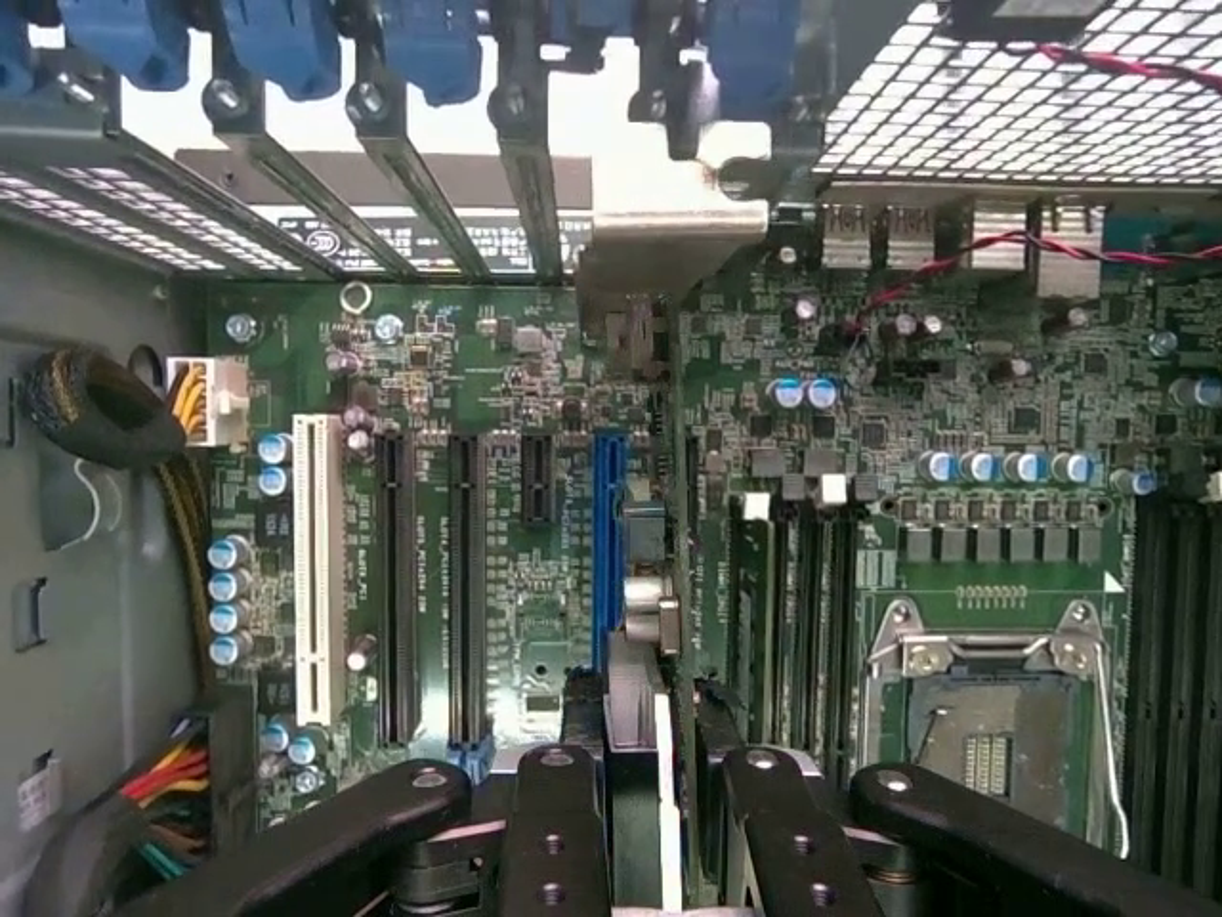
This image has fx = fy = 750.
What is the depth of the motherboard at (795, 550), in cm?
22.4
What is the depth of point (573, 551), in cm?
22.1
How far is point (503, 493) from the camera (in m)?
0.219
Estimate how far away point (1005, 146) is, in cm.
16.1
